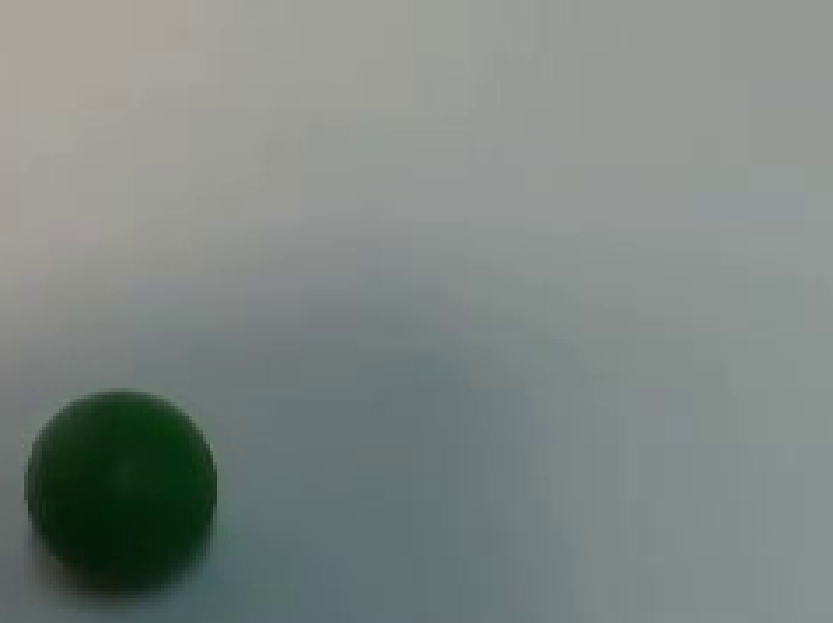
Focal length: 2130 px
If you pull the green ball toward the centre of the photo, on which side of it are you, right or left? -> Right
After a pan to centre the green ball that goes twice as far as needed, on which side of centre does the green ball end up, left or right? -> Right
